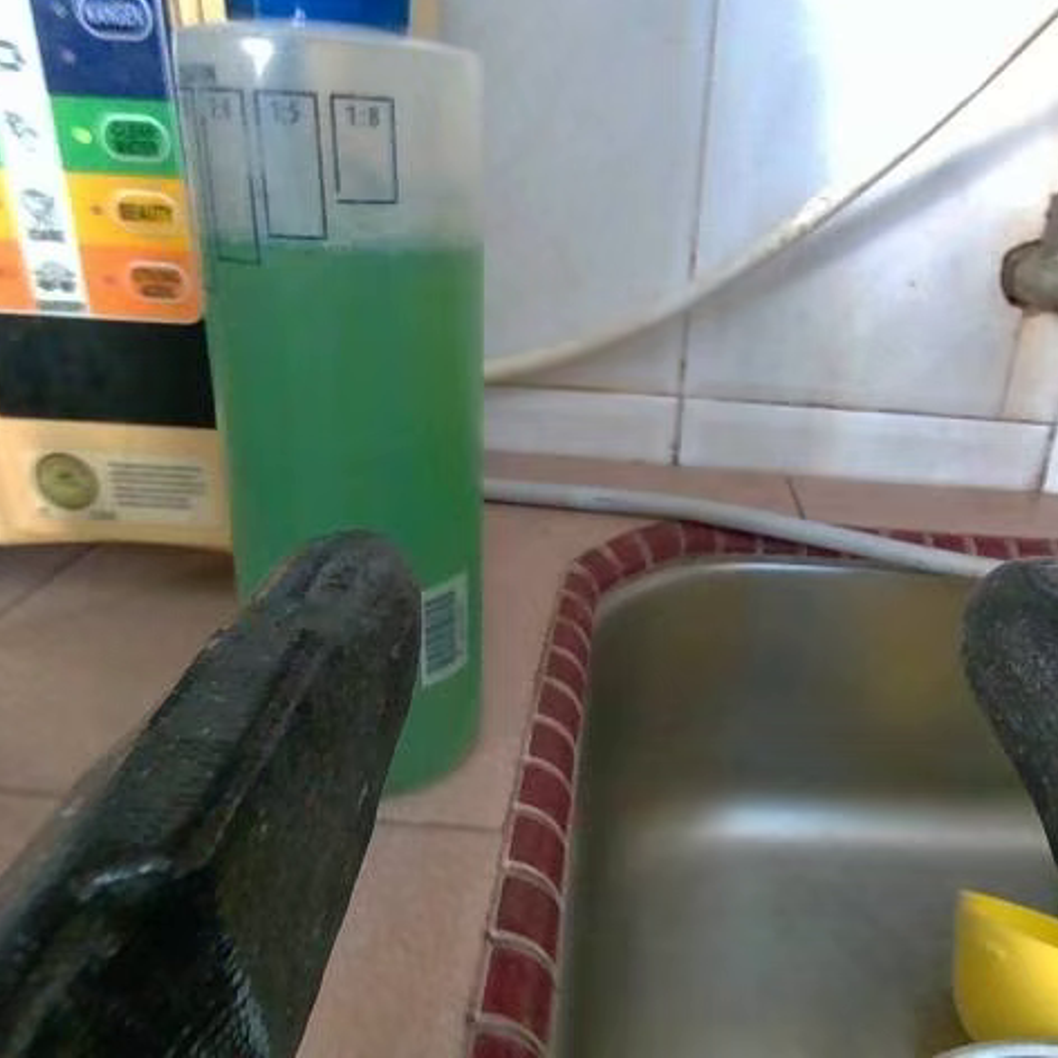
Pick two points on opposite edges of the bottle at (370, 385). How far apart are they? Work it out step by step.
True size ≈ 5.8 cm
Edge pixels: (215, 390), (484, 383)
Size in pixels = √((484 - 215)² + (390 - 383)²) = 269 px
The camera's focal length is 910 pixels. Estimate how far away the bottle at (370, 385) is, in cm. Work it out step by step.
Depth = focal length × true size / size in pixels = 910 × 5.8 / 269 = 19.6 cm
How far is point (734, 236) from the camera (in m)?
0.42
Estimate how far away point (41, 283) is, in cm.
25.7
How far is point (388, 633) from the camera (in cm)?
8.9
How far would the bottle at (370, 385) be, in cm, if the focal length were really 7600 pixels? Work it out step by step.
Depth = focal length × true size / size in pixels = 7600 × 5.8 / 269 = 163.9 cm
